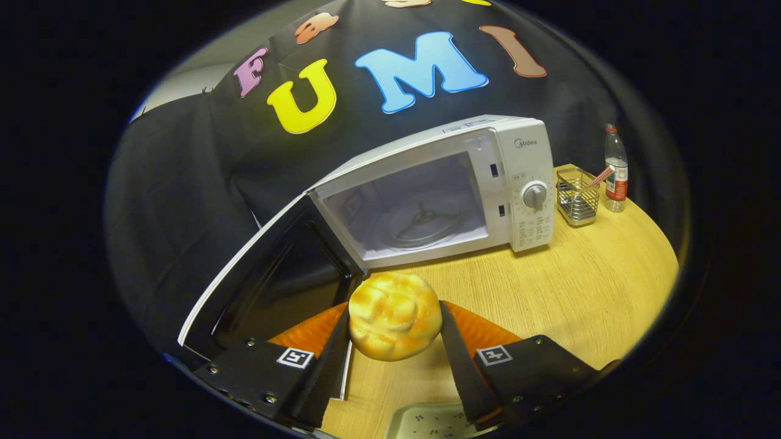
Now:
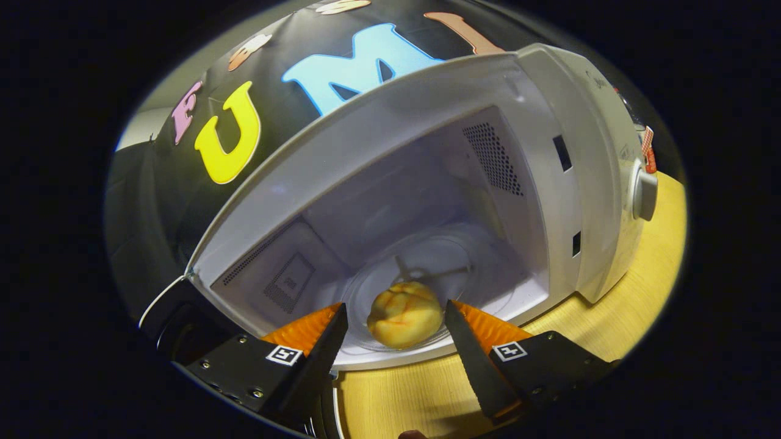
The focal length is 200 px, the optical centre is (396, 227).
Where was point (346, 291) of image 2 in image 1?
[383, 218]
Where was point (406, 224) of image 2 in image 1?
[430, 185]
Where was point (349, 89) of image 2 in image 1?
[409, 86]
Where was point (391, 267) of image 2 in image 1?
[415, 207]
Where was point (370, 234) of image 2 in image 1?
[406, 187]
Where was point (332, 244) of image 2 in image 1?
[380, 189]
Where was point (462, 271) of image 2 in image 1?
[452, 215]
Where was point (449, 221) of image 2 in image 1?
[456, 188]
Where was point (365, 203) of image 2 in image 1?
[408, 168]
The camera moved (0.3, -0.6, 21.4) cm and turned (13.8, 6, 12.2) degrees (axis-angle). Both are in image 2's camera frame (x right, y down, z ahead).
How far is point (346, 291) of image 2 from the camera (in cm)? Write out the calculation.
Same point in image 1: (383, 218)
Lens distortion: too large to triangulate
Estimated depth ~ 28.6 cm
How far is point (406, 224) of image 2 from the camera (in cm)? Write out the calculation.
Same point in image 1: (430, 185)
Lens distortion: small
With the camera's turn undone = (430, 185) rotated by (-13.8, -6, -12.2) degrees = (404, 230)
Parallax in y = 230 - 224 = 6 px, too small to triangulate
Estimated depth ~ 34.7 cm
